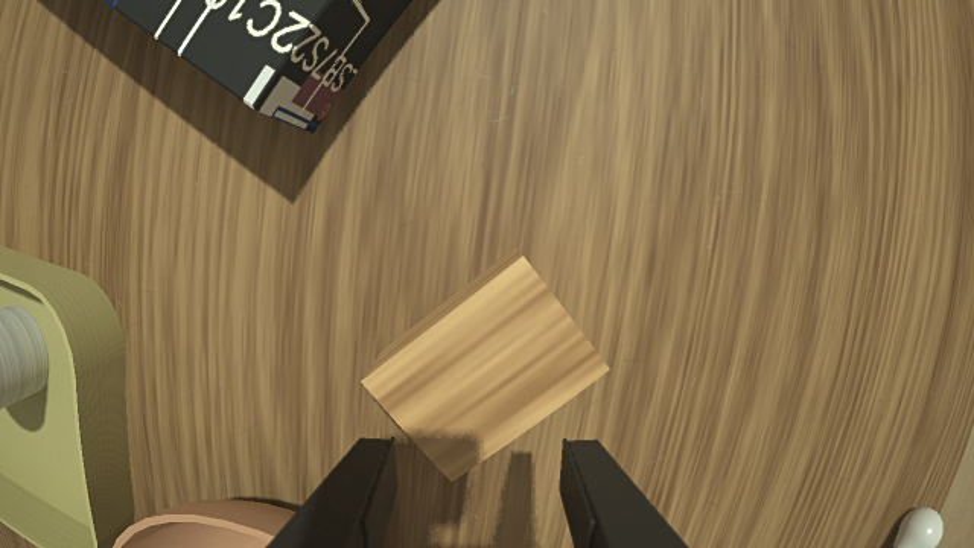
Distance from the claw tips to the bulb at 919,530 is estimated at 25.3 cm.
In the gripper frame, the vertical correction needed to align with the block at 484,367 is 1.1 cm up.
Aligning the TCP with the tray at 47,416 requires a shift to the left.
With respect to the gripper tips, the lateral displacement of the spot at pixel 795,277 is 12.3 cm right.
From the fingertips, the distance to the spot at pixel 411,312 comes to 7.5 cm.
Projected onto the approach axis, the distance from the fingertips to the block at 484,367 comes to 3.6 cm.
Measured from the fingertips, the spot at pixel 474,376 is 3.7 cm away.
